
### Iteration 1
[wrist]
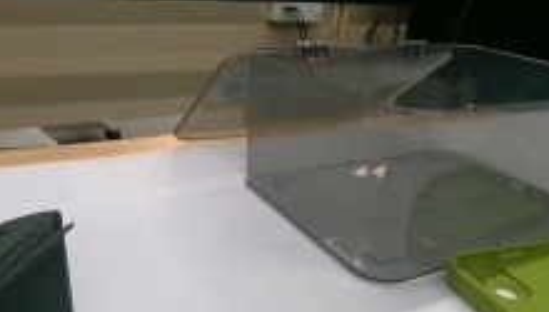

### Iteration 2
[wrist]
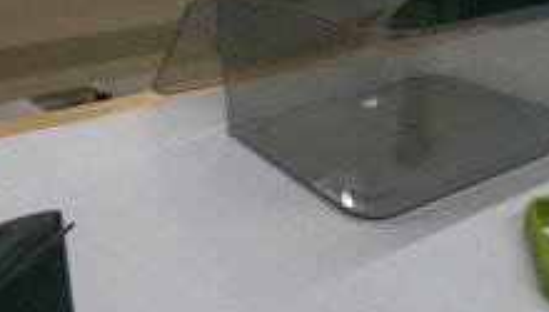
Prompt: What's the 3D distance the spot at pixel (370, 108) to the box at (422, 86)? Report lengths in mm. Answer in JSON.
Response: {"result_mm": 28}

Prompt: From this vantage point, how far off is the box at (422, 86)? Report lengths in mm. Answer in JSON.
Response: {"result_mm": 257}

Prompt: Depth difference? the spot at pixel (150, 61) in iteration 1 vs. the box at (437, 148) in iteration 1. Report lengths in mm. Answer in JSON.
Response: {"result_mm": 1244}

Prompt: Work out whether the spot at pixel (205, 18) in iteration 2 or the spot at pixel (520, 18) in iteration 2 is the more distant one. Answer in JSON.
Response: {"result": "spot at pixel (205, 18) in iteration 2"}

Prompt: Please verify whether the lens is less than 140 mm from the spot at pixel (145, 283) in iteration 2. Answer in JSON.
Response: {"result": false}

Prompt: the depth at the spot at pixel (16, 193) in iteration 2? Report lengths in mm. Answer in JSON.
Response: {"result_mm": 317}

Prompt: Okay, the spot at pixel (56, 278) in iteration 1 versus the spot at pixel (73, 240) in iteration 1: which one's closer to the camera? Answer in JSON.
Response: {"result": "spot at pixel (56, 278) in iteration 1"}

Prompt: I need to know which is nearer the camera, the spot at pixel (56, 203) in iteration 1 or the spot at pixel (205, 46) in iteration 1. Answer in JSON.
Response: {"result": "spot at pixel (56, 203) in iteration 1"}

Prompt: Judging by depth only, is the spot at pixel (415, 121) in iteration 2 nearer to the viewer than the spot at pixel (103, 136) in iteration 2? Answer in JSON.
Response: {"result": true}

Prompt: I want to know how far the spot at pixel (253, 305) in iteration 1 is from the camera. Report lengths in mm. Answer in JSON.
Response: {"result_mm": 262}

